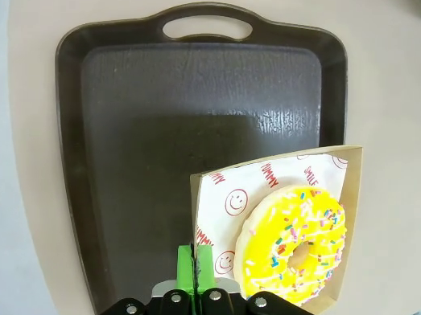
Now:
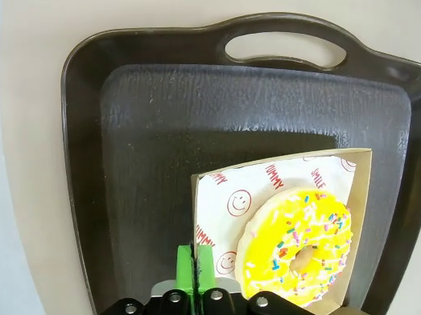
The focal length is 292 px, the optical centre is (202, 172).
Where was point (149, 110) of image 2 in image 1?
[112, 77]
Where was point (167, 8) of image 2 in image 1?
[123, 7]
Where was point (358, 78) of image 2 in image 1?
[268, 45]
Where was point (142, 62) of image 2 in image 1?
[107, 44]
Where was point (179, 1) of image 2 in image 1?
[131, 1]
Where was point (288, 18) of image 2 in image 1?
[201, 5]
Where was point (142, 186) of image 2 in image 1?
[109, 132]
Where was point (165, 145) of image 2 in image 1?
[124, 100]
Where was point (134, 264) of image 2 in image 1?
[105, 196]
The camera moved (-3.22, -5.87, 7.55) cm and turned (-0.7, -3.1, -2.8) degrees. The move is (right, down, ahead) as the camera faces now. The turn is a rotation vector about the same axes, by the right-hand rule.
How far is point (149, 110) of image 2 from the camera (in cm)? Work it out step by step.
In image 1: (112, 77)
Lens distortion: too large to triangulate
Depth by eye: about 19.7 cm
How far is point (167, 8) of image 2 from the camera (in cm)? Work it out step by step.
In image 1: (123, 7)
Lens distortion: too large to triangulate
Depth by eye: about 17.8 cm
